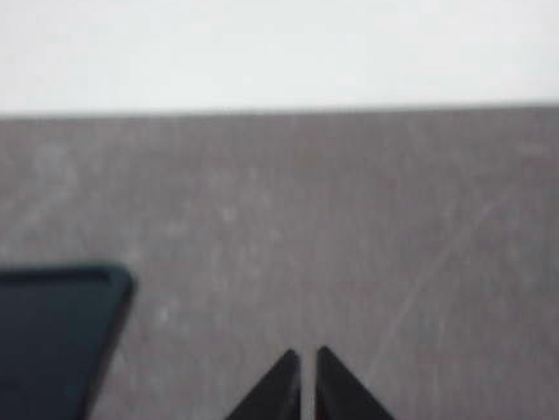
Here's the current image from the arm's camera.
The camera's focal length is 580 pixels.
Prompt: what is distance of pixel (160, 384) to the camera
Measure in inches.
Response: 12.0

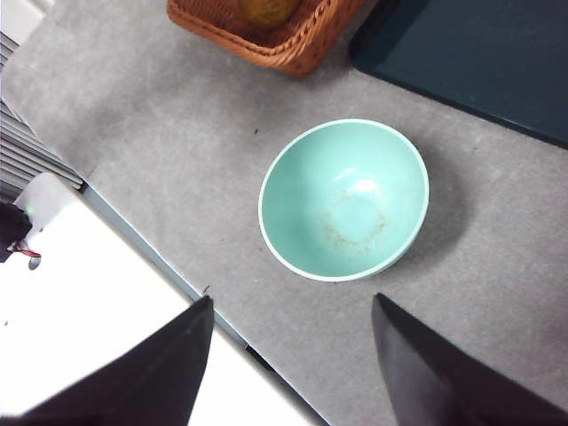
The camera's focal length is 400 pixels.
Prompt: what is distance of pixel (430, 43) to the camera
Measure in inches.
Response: 13.8

